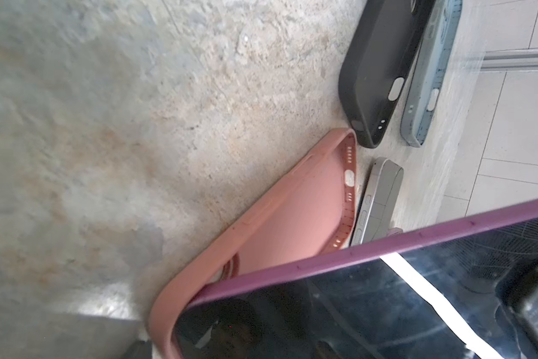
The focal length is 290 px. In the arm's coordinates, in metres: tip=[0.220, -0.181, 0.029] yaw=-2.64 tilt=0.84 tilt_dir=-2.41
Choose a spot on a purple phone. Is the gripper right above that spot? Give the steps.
Purple phone: at (399, 298)
Where the gripper would land: (223, 352)
Gap right in the image ≈ 0.044 m
Gap up in the image ≈ 0.014 m
Image right, in the arm's axes = (cos(yaw), sin(yaw)) = (cos(-2.64), sin(-2.64)) = (-0.877, -0.481)
Image up, in the arm's axes = (-sin(yaw), cos(yaw)) = (0.481, -0.877)
Move = gap right * image right + gap up * image up = 0.044 * (-0.877, -0.481) + 0.014 * (0.481, -0.877) = (-0.032, -0.033) m
Target = tip + move = (0.220, -0.181) + (-0.032, -0.033) = (0.188, -0.214) m
Distance to move = sqrt((-0.032)^2 + (-0.033)^2) = 0.046 m
Lined up (within 0.02 m)? 0.046 >= 0.02, so no
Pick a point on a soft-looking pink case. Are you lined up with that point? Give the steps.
Soft-looking pink case: at (299, 221)
Where the gripper would land: (223, 352)
Gap right in the image ≈ 0.080 m
Gap up in the image ≈ 0.013 m
Image right, in the arm's axes = (cos(yaw), sin(yaw)) = (cos(-2.64), sin(-2.64)) = (-0.877, -0.481)
Image up, in the arm's axes = (-sin(yaw), cos(yaw)) = (0.481, -0.877)
Move = gap right * image right + gap up * image up = 0.080 * (-0.877, -0.481) + 0.013 * (0.481, -0.877) = (-0.064, -0.050) m
Target = tip + move = (0.220, -0.181) + (-0.064, -0.050) = (0.156, -0.231) m
Distance to move = sqrt((-0.064)^2 + (-0.050)^2) = 0.081 m
Lined up (within 0.02 m)? 0.081 >= 0.02, so no
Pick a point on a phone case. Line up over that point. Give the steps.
Phone case: at (394, 19)
Where the gripper would land: (223, 352)
Gap right in the image ≈ 0.180 m
Gap up in the image ≈ 0.123 m
Image right, in the arm's axes = (cos(yaw), sin(yaw)) = (cos(-2.64), sin(-2.64)) = (-0.877, -0.481)
Image up, in the arm's axes = (-sin(yaw), cos(yaw)) = (0.481, -0.877)
Move = gap right * image right + gap up * image up = 0.180 * (-0.877, -0.481) + 0.123 * (0.481, -0.877) = (-0.099, -0.194) m
Target = tip + move = (0.220, -0.181) + (-0.099, -0.194) = (0.121, -0.375) m
Distance to move = sqrt((-0.099)^2 + (-0.194)^2) = 0.218 m
Lined up before the move (within 0.02 m)? 0.218 >= 0.02, so no
